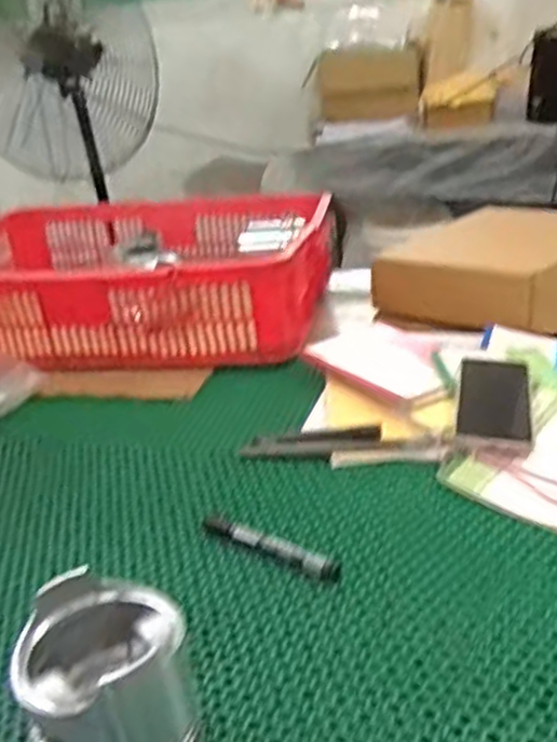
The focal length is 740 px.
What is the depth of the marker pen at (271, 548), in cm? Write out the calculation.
Opposite edges: (203, 519), (339, 576)
Real size across the line of sight ≈ 12.9 cm
Size in pixels = √((339 - 203)² + (576 - 519)²) = 147 px
Distance from the camera = focal length · real size / size in pixels = 740 · 12.9 / 147 = 64.9 cm
